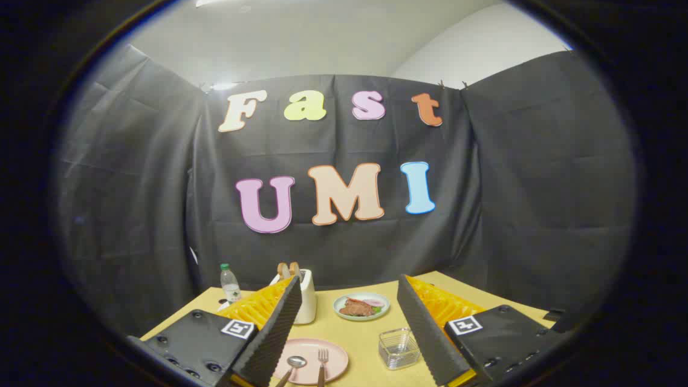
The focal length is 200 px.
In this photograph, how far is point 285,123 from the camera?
98.8cm

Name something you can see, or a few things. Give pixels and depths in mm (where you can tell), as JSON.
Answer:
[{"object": "small plastic bottle", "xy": [230, 284], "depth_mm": 519}, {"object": "white toaster", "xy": [305, 295]}, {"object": "yellow table", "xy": [372, 386]}, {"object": "wire cutlery holder", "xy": [399, 347]}, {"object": "spoon", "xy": [294, 363]}, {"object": "pink plate", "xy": [336, 355]}]

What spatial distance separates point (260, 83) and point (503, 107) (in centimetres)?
154.2

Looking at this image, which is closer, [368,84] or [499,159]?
[499,159]

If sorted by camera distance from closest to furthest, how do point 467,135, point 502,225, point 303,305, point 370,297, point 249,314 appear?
point 249,314 < point 303,305 < point 370,297 < point 502,225 < point 467,135

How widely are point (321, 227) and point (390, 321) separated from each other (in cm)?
58.1

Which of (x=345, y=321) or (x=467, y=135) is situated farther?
(x=467, y=135)

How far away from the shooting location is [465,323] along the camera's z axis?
0.056m

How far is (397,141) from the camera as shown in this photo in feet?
3.427

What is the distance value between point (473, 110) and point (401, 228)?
1.052 meters

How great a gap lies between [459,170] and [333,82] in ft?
3.239

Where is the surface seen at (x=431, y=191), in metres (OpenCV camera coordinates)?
(0.479, -0.012, 1.017)

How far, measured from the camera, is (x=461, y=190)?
3.286ft

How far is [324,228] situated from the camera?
92.8 cm

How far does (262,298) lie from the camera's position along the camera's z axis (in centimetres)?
9.9

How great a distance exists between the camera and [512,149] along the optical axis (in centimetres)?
78.0

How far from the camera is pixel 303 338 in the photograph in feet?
1.311

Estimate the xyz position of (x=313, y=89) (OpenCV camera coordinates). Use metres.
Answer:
(-0.191, -0.729, 1.042)
